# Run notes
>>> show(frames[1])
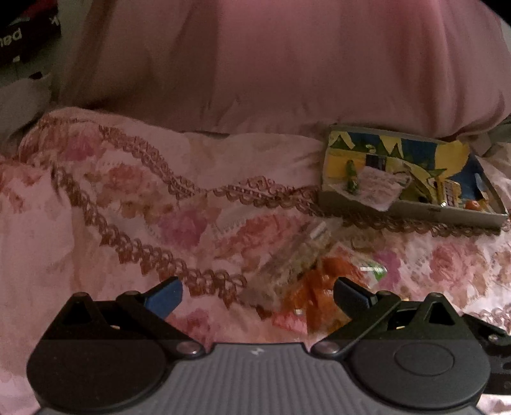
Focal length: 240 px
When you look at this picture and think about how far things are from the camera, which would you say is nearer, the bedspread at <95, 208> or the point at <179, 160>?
It's the bedspread at <95, 208>.
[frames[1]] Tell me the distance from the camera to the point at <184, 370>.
It's about 51 mm away.
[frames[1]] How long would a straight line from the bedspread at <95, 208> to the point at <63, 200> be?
Close to 58 mm.
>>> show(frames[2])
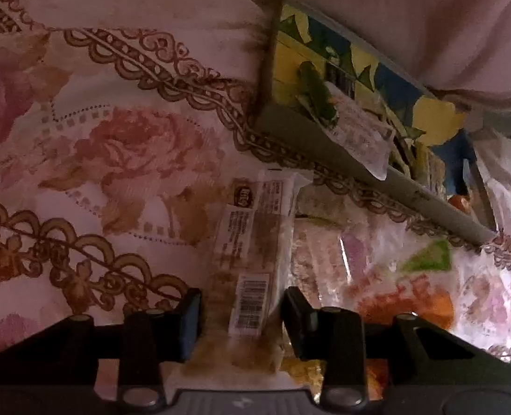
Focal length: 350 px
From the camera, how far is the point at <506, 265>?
The camera is 444 mm from the point at <506, 265>.
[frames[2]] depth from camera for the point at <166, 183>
The camera is 224 mm from the point at <166, 183>.
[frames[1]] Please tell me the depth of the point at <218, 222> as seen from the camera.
Around 368 mm.
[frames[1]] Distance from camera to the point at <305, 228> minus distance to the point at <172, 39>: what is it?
Looks like -205 mm.
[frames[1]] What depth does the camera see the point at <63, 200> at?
Close to 272 mm.
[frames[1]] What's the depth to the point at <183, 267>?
Approximately 322 mm.
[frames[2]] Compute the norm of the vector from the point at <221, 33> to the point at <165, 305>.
Roughly 247 mm in a straight line.
